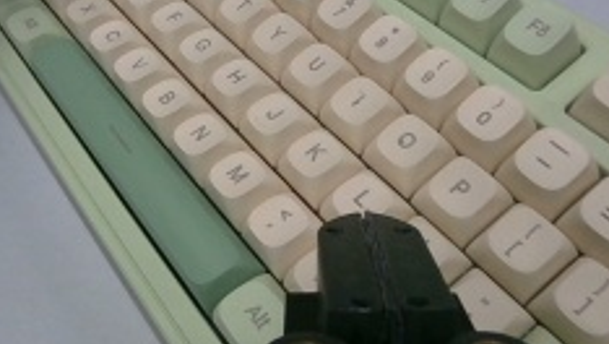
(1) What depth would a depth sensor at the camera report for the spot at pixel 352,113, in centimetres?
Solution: 15.4cm
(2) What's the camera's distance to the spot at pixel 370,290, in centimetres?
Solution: 7.4cm
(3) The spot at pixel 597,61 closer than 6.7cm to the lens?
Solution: nope
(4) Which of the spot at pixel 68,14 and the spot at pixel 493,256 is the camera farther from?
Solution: the spot at pixel 68,14
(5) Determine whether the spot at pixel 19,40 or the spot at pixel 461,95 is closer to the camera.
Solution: the spot at pixel 461,95
